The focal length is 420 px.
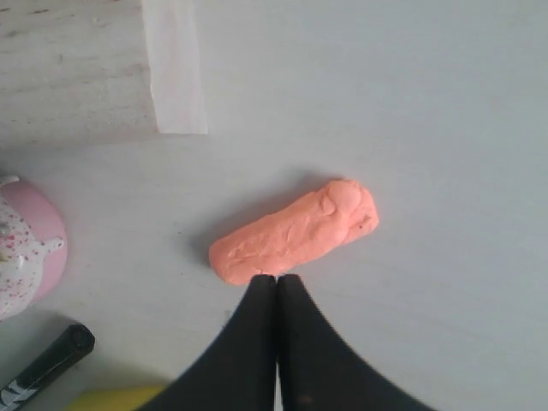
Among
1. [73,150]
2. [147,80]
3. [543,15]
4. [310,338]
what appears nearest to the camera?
[310,338]

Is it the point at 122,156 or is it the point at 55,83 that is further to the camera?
the point at 122,156

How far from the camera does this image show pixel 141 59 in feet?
0.480

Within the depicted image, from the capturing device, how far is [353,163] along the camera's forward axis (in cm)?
19.8

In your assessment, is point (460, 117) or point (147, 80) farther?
point (460, 117)

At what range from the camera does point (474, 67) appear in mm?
186

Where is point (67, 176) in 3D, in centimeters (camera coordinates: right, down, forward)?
(-10.4, -0.6, 21.6)

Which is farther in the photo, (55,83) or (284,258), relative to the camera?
(284,258)

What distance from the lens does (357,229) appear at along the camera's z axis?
191mm

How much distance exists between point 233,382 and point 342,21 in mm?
167

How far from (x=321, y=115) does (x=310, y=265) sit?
73 mm

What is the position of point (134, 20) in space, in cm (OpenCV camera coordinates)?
(-4.7, -5.7, 14.5)

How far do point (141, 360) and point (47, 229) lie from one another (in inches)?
3.38

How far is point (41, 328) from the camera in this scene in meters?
0.232

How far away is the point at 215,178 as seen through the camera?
20.7 centimetres

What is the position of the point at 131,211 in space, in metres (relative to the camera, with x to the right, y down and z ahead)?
(-0.072, 0.011, 0.215)

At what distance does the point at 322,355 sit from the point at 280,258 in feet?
0.375

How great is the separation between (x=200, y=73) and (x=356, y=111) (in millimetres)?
75

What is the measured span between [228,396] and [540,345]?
0.194m

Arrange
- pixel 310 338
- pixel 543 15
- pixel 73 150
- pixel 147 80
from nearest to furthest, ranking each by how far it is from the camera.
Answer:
pixel 310 338
pixel 147 80
pixel 543 15
pixel 73 150

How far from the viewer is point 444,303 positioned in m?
0.202

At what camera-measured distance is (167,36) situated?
158mm

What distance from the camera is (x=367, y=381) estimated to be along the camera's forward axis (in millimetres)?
69
